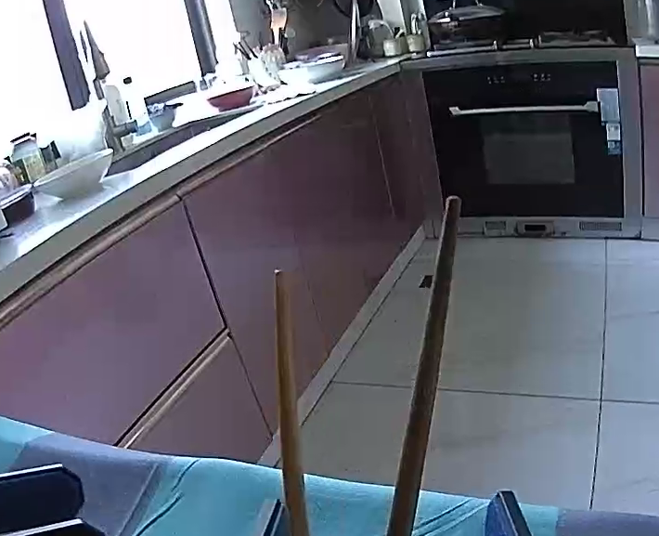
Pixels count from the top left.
In this picture, how far from the camera is the surface at x=402, y=423?
[A] 1.4 m
[B] 0.8 m
[C] 2.4 m
[D] 4.0 m
Answer:
[A]
In this picture, how far from the camera is the surface at x=314, y=60?
[A] 0.4 m
[B] 0.9 m
[C] 2.0 m
Answer:
[C]
In this picture, how far from the camera is the surface at x=364, y=279?
[A] 3.0 m
[B] 1.9 m
Answer:
[B]
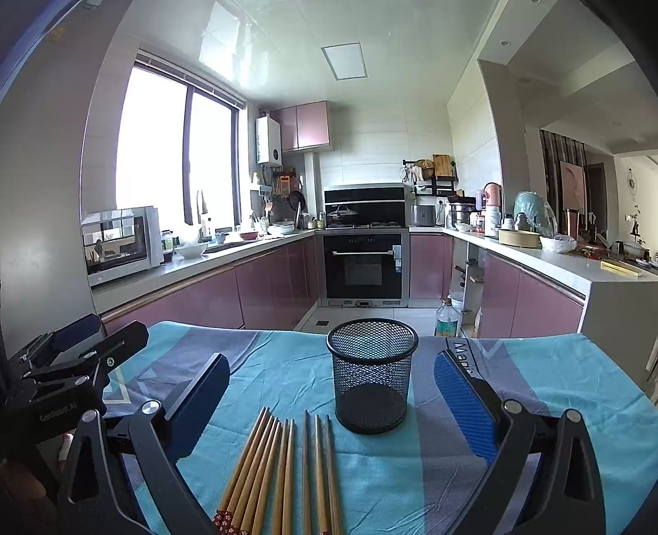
In this picture, how far from the camera is the surface at x=432, y=314?
[A] 3.5 m
[B] 2.2 m
Answer:
[B]
In this picture, how far from the camera is the surface at x=456, y=233?
[A] 3.6 m
[B] 1.6 m
[C] 16.6 m
[D] 7.7 m
Answer:
[B]
In this picture, how far from the camera is the surface at x=421, y=81?
[A] 1.7 m
[B] 1.1 m
[C] 0.7 m
Answer:
[A]
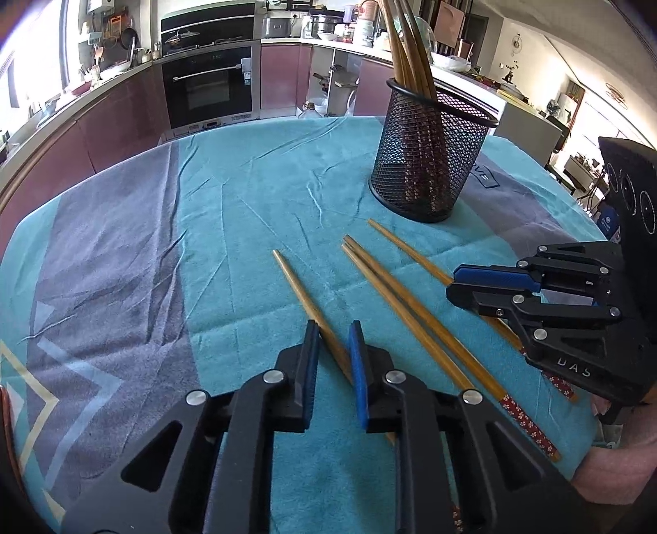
In this picture, how far from the camera is the surface at x=160, y=374?
[A] 0.1 m
[B] 0.2 m
Answer:
[A]
In this picture, how far from the camera is the surface at x=269, y=86?
[A] 0.2 m
[B] 0.8 m
[C] 1.7 m
[D] 0.4 m
Answer:
[C]
In this picture, how far from the camera is the surface at x=164, y=123?
[A] 5.2 m
[B] 2.8 m
[C] 1.5 m
Answer:
[C]
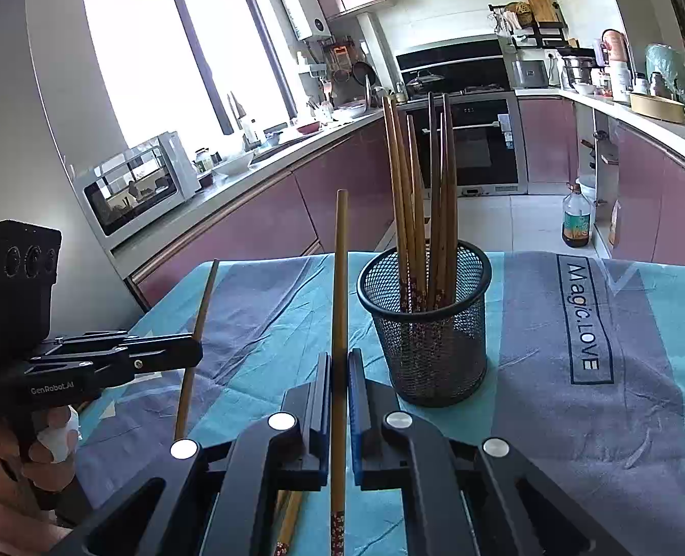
In this picture, how far from the camera is the surface at x=358, y=31?
[A] 1.2 m
[B] 2.1 m
Answer:
[B]
In this picture, how far from the camera is the surface at x=448, y=91?
[A] 3.5 m
[B] 1.1 m
[C] 1.9 m
[D] 0.6 m
Answer:
[C]
In this picture, how far from the camera is the surface at x=159, y=288?
[A] 3.1 m
[B] 1.4 m
[C] 6.5 m
[D] 0.7 m
Answer:
[D]
